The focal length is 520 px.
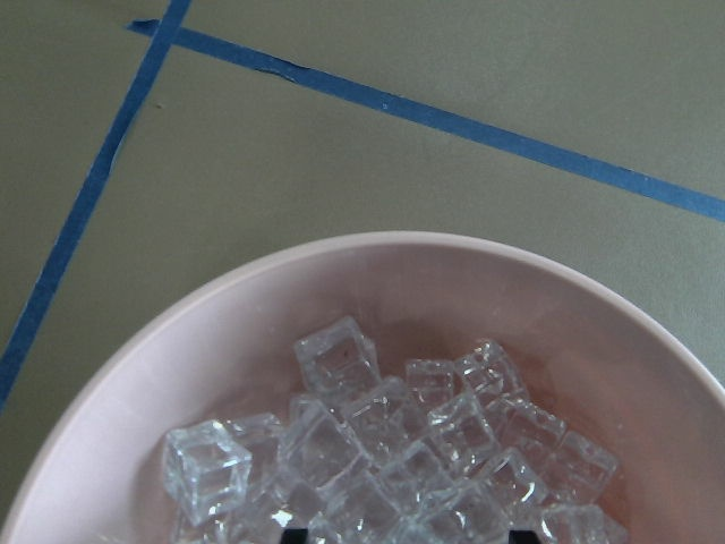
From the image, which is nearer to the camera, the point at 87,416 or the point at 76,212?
the point at 87,416

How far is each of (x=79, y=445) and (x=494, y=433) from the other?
13.1cm

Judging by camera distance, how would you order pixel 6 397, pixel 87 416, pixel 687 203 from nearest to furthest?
pixel 87 416, pixel 6 397, pixel 687 203

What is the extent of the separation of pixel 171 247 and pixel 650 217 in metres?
0.22

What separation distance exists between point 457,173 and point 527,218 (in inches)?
1.51

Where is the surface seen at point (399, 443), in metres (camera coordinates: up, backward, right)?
(-0.060, -0.180, 0.012)

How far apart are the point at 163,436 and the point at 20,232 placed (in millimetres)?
134

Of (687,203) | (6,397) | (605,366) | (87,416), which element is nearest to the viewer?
(87,416)

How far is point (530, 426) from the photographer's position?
187mm

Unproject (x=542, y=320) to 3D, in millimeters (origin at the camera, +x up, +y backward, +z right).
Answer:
(-15, -161, 55)

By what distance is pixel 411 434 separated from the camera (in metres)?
0.18

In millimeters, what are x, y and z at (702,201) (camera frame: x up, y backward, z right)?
(32, -245, 159)

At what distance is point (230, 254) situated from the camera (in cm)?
23.8

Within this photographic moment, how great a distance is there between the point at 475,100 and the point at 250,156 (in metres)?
0.11

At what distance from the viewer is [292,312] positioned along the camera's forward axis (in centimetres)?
16.8

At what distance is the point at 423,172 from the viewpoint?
24.5cm

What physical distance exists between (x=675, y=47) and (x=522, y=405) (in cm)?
20.0

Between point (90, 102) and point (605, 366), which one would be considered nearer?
point (605, 366)

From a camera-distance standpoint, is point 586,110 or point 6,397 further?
point 586,110

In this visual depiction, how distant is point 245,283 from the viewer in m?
0.14

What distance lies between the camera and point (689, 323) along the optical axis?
235 millimetres

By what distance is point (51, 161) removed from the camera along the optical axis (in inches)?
9.62

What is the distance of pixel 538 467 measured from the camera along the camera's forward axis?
0.18 meters
